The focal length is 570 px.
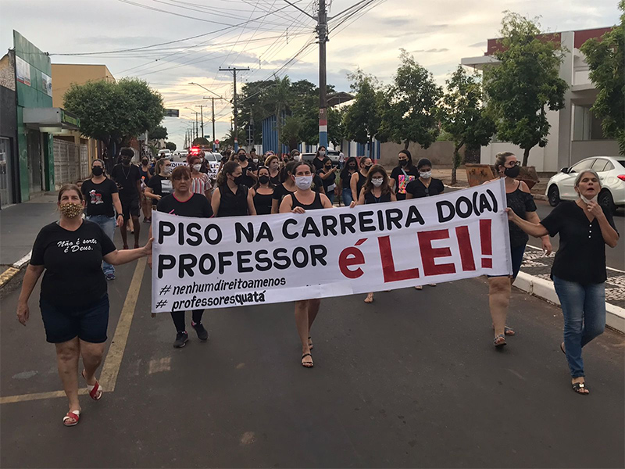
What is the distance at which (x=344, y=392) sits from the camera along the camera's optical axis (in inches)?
176

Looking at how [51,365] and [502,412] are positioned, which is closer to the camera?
[502,412]

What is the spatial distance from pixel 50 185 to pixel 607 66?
22237mm

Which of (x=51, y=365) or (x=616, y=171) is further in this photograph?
(x=616, y=171)

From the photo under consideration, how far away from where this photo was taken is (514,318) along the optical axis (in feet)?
20.9

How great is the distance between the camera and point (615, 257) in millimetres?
9789

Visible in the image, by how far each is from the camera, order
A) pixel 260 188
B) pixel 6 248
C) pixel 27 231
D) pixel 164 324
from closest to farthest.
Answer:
pixel 164 324 < pixel 260 188 < pixel 6 248 < pixel 27 231

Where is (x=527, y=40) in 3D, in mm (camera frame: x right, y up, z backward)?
(8197, 7394, -21828)

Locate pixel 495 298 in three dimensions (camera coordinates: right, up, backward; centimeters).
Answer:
(175, -61, -548)

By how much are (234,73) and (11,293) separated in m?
51.7

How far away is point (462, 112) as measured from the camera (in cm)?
2422

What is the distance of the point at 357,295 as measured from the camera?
7.40 meters

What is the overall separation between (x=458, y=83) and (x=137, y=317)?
813 inches

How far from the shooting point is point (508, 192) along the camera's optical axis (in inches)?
220

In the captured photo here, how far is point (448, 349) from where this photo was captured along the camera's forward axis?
213 inches

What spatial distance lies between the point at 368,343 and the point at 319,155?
786 centimetres

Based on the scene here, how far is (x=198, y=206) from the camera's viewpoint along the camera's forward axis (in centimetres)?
560

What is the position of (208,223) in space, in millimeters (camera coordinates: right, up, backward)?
(-907, 99, -5020)

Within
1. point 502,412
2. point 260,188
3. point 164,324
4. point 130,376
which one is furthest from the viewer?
point 260,188

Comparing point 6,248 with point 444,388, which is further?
point 6,248

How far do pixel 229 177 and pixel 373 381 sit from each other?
10.2 ft

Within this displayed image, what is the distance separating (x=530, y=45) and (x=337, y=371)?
65.2ft

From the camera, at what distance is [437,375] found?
4777mm
